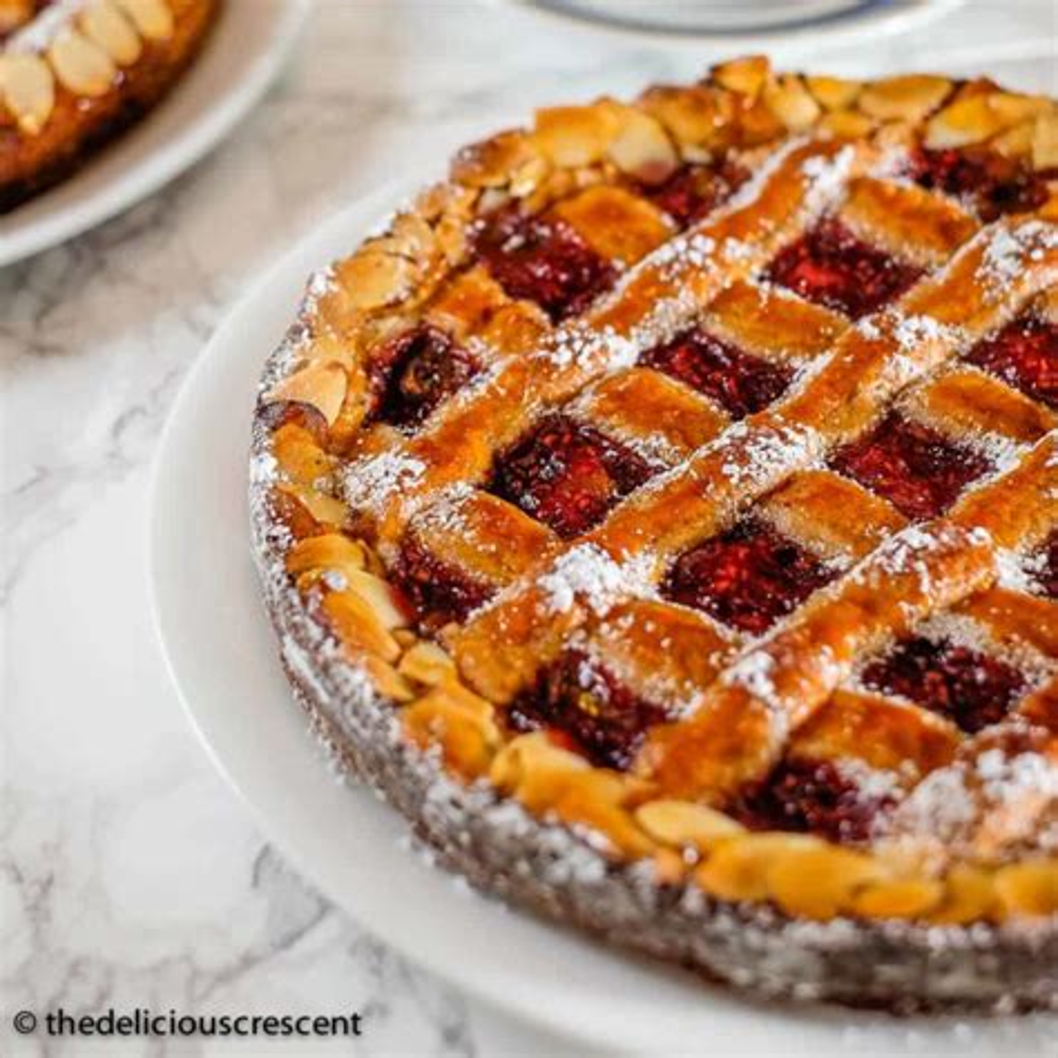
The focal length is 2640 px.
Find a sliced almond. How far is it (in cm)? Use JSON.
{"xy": [746, 864], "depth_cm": 39.0}
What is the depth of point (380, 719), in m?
0.415
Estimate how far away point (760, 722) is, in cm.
41.3
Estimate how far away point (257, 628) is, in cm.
46.1
